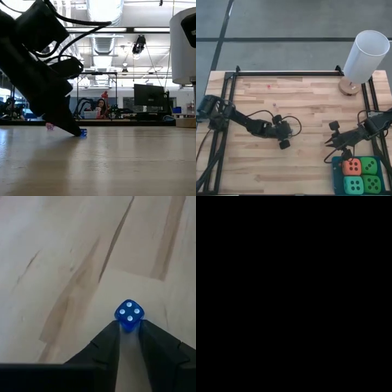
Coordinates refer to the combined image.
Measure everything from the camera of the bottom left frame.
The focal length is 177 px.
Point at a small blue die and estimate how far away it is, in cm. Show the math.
Location: (129, 314)
Edge pixels: (119, 305), (138, 324)
Apparent span = √((138 - 119)² + (324 - 305)²) = 27 px
Actual span ≈ 1.5 cm
Depth = focal length · actual span / apparent span = 177 · 1.5 / 27 = 9.8 cm
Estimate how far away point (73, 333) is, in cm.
10.6
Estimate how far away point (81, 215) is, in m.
0.14
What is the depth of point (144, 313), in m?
0.10
